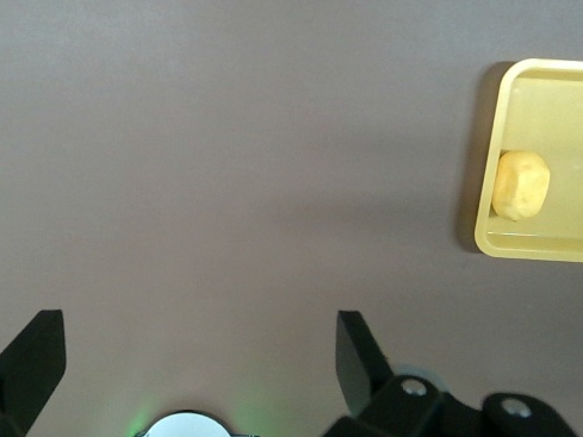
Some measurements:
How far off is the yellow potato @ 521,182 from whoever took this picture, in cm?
about 57.6 cm
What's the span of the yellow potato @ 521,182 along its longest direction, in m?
about 0.088 m
